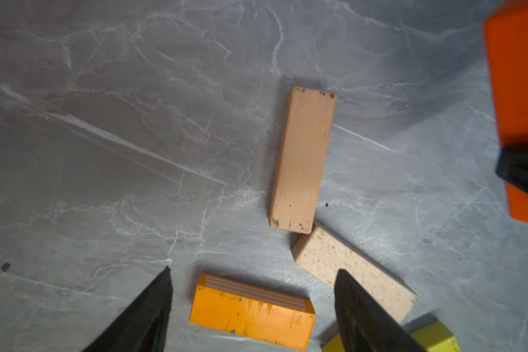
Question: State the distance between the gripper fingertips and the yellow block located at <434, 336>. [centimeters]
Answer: 16.0cm

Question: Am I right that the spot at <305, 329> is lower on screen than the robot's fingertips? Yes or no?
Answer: Yes

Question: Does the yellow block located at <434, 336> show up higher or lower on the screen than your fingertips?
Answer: Lower

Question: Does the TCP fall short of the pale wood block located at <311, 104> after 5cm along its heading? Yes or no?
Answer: Yes

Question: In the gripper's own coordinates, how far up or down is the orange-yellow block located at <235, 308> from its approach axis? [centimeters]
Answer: Down: 6.4cm

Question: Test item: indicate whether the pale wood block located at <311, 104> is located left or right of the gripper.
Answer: Right

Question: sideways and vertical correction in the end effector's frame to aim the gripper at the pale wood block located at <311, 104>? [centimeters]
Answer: Right: 3.6cm, up: 5.7cm

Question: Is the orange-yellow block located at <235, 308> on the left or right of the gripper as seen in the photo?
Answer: Left

